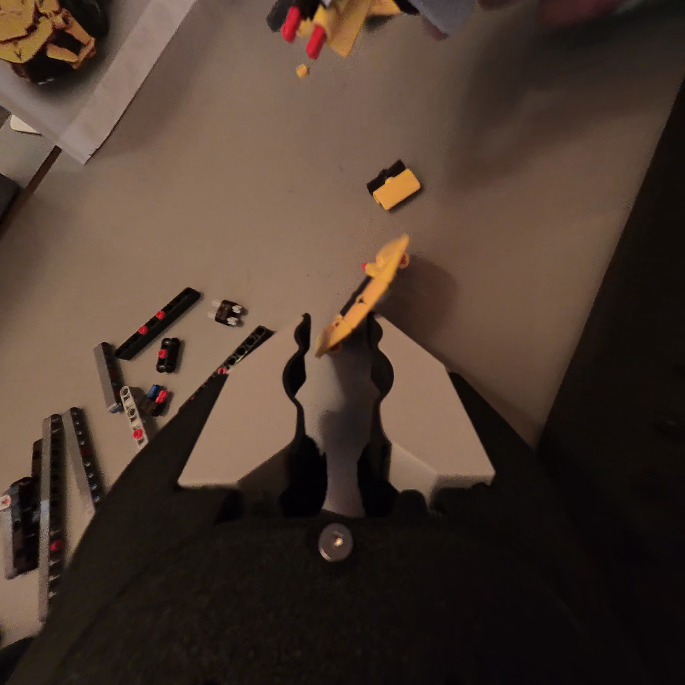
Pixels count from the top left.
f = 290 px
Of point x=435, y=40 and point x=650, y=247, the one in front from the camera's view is point x=650, y=247.
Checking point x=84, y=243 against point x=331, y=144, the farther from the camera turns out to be point x=84, y=243.
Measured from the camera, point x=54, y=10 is 24 cm away.
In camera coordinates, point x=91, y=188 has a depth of 28 cm.
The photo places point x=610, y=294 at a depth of 12 cm.
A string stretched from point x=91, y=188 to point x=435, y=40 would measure 32 cm.
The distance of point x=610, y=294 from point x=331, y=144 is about 19 cm.
